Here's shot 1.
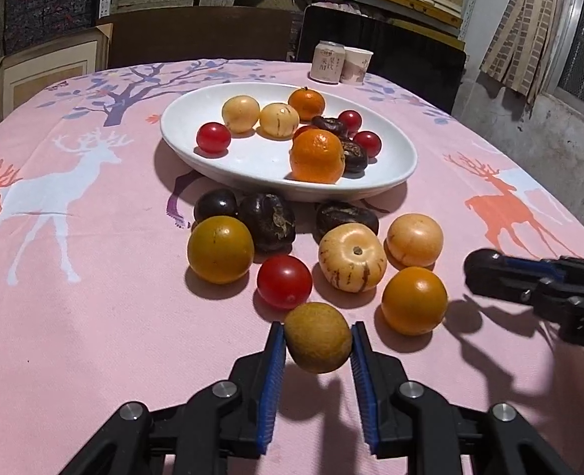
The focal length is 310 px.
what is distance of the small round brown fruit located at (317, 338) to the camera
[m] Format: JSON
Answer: {"result_m": 0.103}
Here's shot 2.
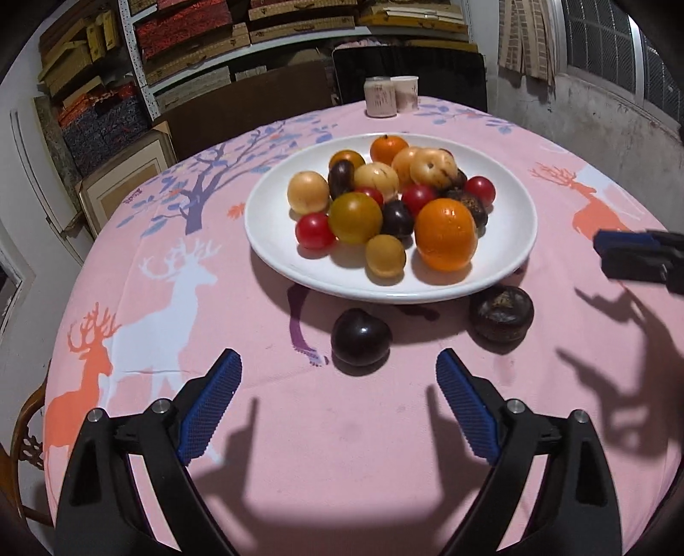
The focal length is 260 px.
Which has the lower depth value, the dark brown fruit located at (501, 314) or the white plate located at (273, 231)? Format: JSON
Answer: {"result": "dark brown fruit"}
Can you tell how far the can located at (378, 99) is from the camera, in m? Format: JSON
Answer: {"result_m": 0.443}
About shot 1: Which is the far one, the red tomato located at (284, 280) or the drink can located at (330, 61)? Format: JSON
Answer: {"result": "drink can"}
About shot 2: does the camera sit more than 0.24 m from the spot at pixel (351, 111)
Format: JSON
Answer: {"result": true}
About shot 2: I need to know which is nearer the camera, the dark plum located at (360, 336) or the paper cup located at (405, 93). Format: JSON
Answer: {"result": "dark plum"}
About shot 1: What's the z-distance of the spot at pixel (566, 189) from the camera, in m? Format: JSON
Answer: {"result_m": 1.030}
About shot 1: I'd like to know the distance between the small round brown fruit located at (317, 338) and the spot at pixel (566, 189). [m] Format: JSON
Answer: {"result_m": 1.621}
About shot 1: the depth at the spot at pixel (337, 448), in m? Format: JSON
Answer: {"result_m": 0.110}
